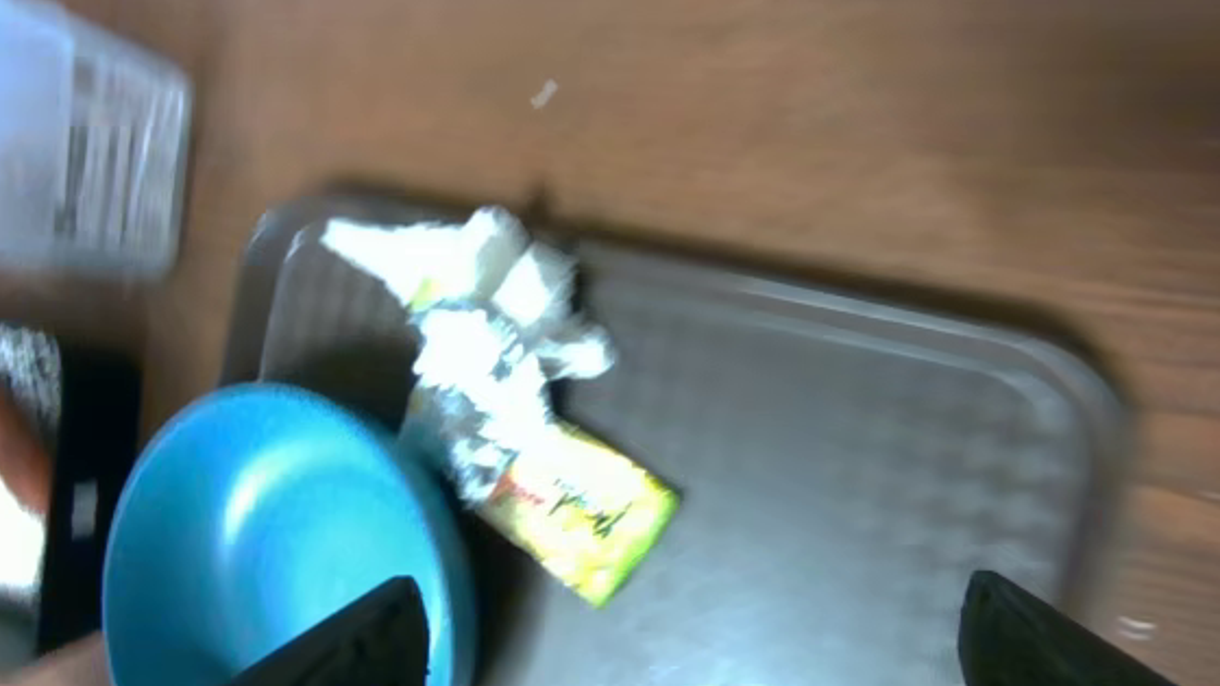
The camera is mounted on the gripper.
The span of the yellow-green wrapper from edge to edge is 2.7 inches.
